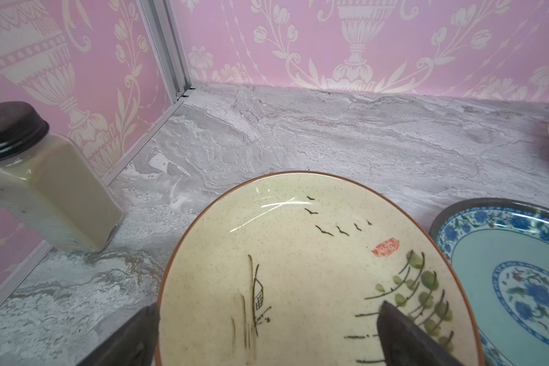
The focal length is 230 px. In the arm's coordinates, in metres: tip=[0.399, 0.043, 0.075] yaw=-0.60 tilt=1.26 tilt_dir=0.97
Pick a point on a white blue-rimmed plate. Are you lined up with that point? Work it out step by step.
White blue-rimmed plate: at (516, 250)
Spot straight below the gripper: (267, 351)
Gap right in the picture ≈ 0.193 m
Gap up in the picture ≈ 0.057 m
Picture right, in the arm's axes = (cos(yaw), sin(yaw)) = (cos(-0.60), sin(-0.60)) = (0.825, -0.565)
Picture up, in the arm's axes = (-sin(yaw), cos(yaw)) = (0.565, 0.825)
Move = gap right × picture right + gap up × picture up = 0.193 × (0.825, -0.565) + 0.057 × (0.565, 0.825) = (0.191, -0.062) m
Goal = tip + move = (0.399, 0.043) + (0.191, -0.062) = (0.590, -0.019) m
Length of the move = √(0.191² + (-0.062)²) = 0.201 m
Lined up (within 0.02 m)? 0.201 ≥ 0.02, so no
